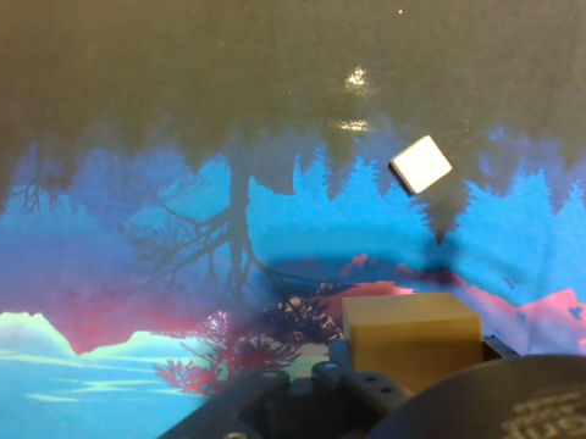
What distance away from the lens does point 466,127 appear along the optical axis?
41.1 centimetres

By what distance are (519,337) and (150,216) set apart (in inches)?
11.81

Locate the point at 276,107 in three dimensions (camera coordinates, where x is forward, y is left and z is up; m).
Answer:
(0.418, 0.012, 0.084)

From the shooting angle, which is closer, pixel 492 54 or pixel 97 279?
pixel 492 54

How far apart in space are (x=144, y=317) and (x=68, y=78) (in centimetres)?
19.0

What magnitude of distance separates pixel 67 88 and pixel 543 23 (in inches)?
14.09

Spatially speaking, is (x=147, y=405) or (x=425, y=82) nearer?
(x=425, y=82)

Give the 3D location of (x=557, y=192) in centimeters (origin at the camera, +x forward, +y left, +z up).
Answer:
(41.0, -20.0, 2.1)

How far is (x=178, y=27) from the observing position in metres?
0.418

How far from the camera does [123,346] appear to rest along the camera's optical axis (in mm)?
441

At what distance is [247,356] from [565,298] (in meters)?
0.251

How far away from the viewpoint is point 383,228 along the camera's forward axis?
1.381 ft

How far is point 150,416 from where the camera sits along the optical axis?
44.4 cm

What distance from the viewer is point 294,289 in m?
0.429

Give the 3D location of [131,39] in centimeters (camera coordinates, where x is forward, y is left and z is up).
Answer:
(42.1, 12.0, 13.4)

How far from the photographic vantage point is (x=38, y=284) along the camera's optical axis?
17.36 inches

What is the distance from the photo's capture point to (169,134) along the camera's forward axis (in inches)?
16.72

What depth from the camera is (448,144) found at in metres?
0.413

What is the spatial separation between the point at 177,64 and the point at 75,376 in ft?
0.840

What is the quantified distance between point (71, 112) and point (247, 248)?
0.548 feet

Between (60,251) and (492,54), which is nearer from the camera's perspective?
(492,54)
